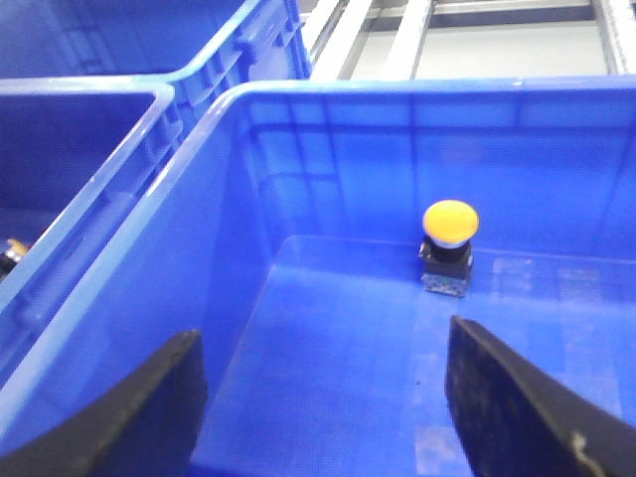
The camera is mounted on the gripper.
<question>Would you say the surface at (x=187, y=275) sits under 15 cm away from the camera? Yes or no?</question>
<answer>no</answer>
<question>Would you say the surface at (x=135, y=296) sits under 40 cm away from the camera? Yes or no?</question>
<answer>yes</answer>
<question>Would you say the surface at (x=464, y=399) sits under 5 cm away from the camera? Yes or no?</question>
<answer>no</answer>
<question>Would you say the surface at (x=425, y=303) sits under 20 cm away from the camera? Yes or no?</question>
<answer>no</answer>
